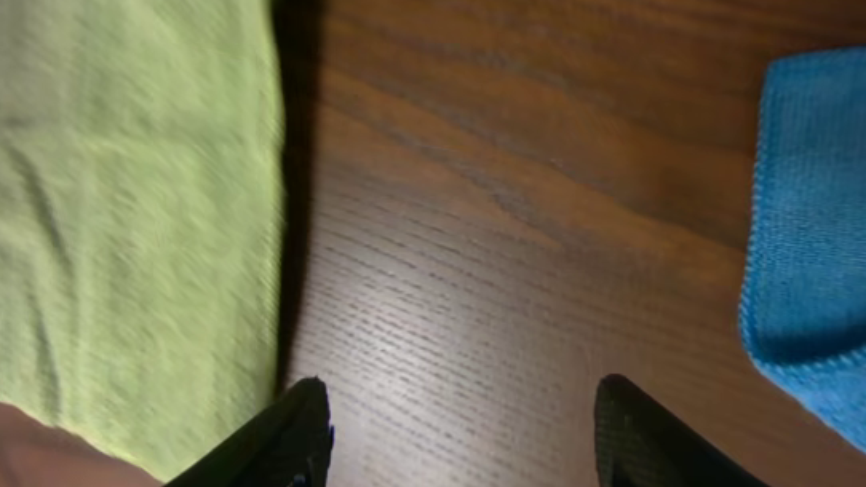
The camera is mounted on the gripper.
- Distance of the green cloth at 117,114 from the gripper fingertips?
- around 8.9 in
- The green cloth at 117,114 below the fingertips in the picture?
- no
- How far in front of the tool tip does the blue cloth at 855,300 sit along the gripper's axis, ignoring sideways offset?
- around 2.0 in
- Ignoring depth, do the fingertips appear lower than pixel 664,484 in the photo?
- no
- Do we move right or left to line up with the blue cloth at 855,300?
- right
